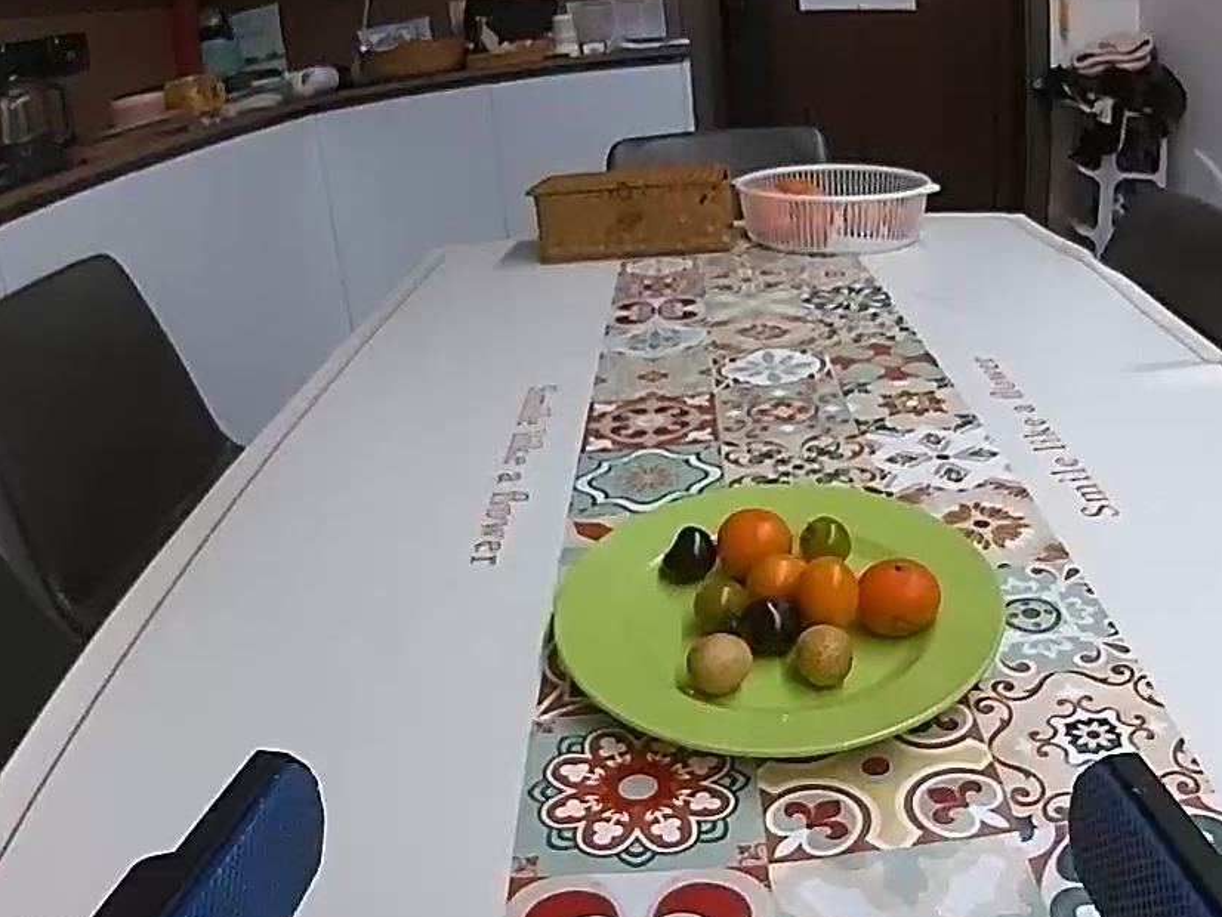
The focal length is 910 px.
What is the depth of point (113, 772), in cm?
37.7
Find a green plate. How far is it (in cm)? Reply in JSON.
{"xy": [628, 627], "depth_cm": 44.5}
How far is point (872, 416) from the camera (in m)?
0.671
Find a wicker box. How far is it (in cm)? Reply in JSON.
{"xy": [669, 206], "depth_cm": 111.3}
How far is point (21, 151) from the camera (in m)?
1.223
